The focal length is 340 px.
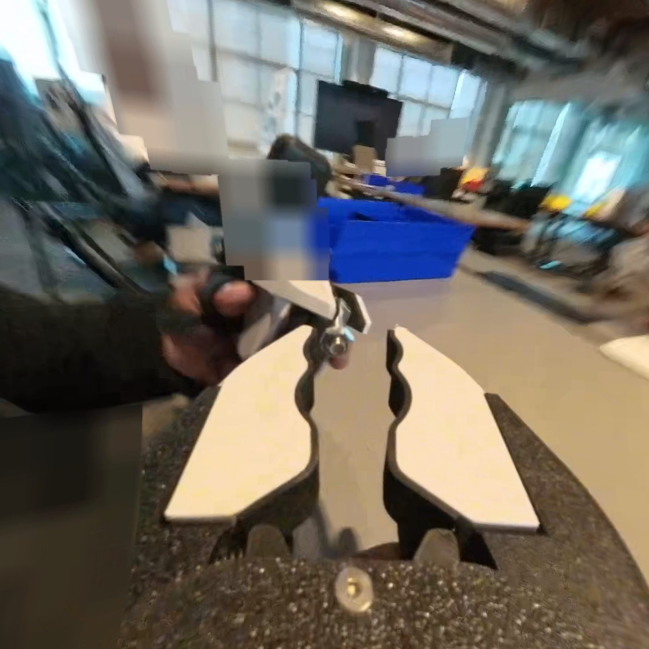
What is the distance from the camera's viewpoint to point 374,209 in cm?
73.6

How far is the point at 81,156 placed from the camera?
2.386 metres

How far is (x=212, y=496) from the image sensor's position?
6.4cm

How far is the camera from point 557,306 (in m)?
0.603

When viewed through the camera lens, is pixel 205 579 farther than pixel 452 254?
No

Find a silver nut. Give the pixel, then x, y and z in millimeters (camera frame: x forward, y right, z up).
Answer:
(335, 344), at (148, 6, -9)

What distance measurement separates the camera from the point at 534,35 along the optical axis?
5089 millimetres

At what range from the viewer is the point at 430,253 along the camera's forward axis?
0.601 m

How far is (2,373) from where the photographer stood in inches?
10.80

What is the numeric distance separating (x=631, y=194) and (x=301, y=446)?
4647 mm

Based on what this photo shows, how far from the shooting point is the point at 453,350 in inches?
15.78

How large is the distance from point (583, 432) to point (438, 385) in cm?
30.1

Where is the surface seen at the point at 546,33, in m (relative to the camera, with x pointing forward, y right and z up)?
(4.978, 3.222, 4.164)

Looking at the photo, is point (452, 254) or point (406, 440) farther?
point (452, 254)

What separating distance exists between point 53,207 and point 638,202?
177.95 inches

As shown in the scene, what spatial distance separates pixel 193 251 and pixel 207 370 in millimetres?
418

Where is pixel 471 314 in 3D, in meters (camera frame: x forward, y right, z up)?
(0.512, 0.230, 0.013)

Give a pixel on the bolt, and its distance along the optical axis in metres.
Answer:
(339, 319), 0.156 metres

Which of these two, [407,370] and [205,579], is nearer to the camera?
[205,579]
